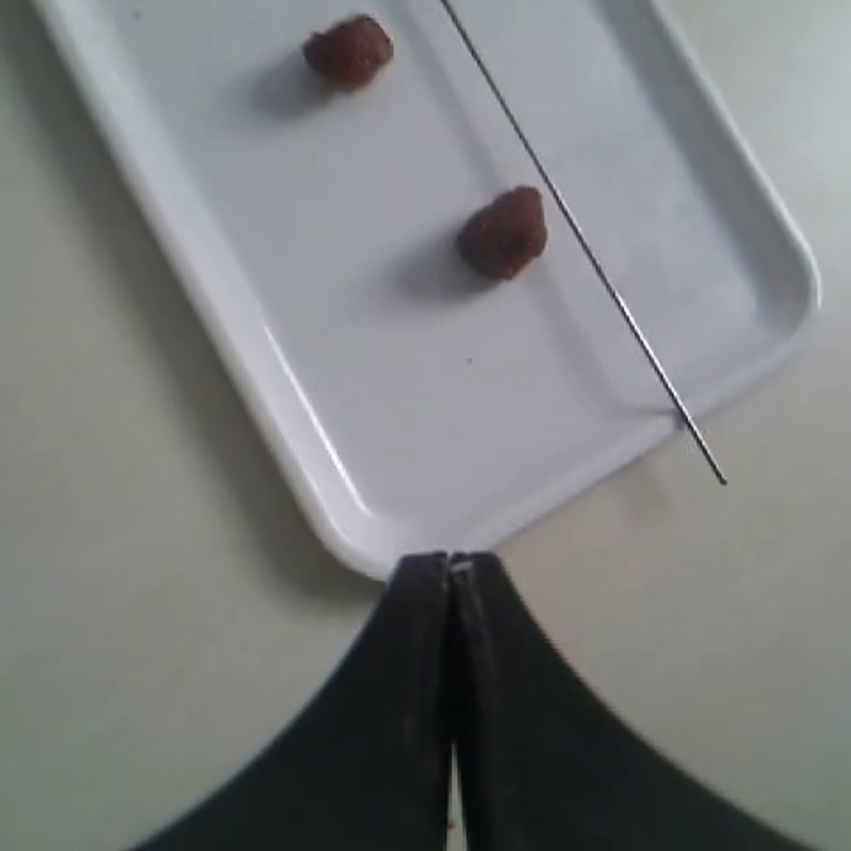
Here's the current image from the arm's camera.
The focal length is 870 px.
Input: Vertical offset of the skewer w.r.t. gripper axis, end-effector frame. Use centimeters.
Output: 7.6 up
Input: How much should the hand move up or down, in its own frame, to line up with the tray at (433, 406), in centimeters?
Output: 2.8 down
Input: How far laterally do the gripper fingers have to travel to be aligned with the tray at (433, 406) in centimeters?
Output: 0.4 left
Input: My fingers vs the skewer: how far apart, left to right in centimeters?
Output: 0.8 right
